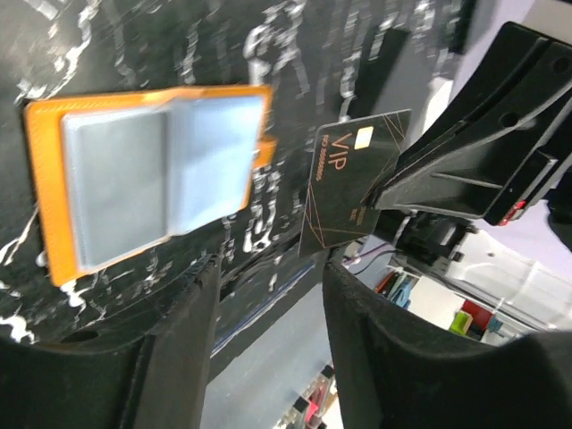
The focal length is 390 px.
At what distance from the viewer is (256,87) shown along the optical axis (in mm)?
279

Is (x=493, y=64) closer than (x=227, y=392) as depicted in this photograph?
Yes

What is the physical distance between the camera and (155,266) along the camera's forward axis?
0.281 meters

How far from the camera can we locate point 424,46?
503mm

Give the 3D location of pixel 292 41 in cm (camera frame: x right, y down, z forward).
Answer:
(0.5, -13.0, 29.0)

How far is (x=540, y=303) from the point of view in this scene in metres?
0.464

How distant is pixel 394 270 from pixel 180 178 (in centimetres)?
82.2

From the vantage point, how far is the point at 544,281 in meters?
0.473

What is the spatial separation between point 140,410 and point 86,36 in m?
0.171

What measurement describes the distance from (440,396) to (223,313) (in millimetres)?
369

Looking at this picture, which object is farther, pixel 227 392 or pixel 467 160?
pixel 227 392

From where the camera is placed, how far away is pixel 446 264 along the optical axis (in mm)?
517

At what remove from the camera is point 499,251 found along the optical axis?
50.7 cm

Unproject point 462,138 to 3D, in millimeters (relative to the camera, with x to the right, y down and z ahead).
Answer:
(95, -41, 210)

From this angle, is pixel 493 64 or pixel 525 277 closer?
pixel 493 64

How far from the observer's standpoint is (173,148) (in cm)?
22.9

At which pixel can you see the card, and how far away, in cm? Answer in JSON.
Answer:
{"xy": [350, 183], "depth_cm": 19.9}

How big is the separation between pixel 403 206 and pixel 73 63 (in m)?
0.184
